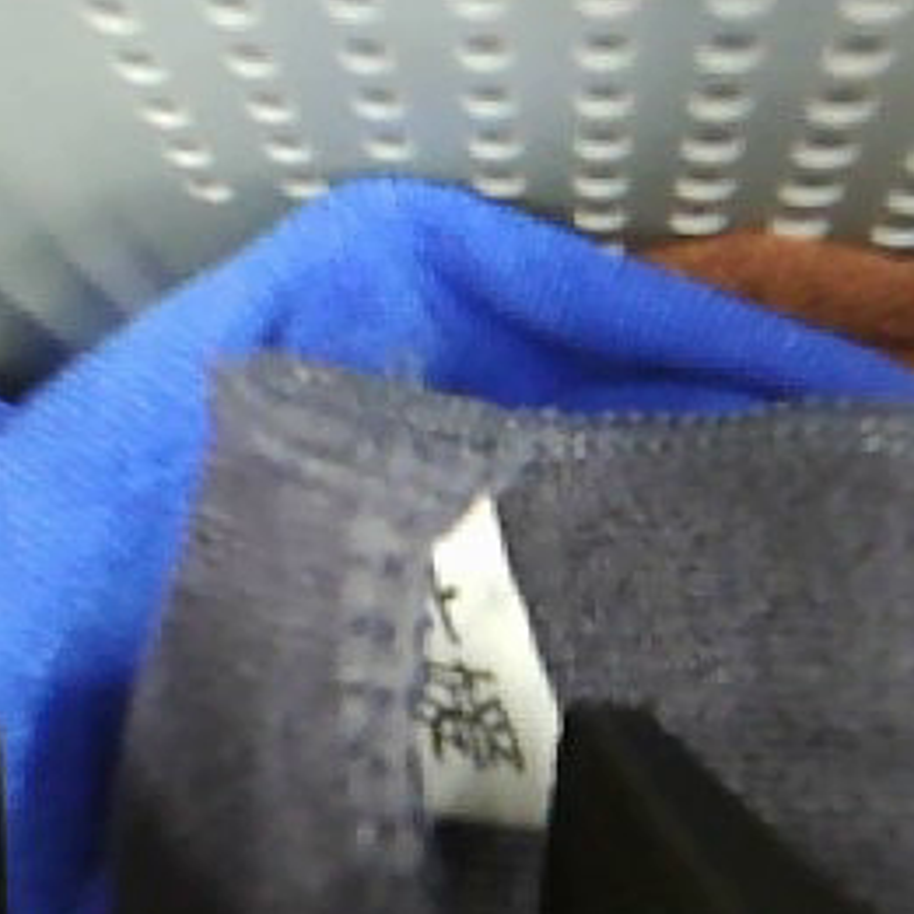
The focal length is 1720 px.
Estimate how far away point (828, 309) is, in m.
0.175
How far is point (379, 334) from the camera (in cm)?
17.1
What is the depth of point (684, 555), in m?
0.152
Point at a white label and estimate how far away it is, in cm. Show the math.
Pixel: (488, 719)
Opposite edges: (474, 821), (505, 550)
Size in the image = sqrt((505 - 474)^2 + (821 - 550)^2) = 273 px
Actual size: about 2.3 cm
Distance from the camera = focal length * actual size / size in the image = 1720 * 2.3 / 273 = 14.5 cm
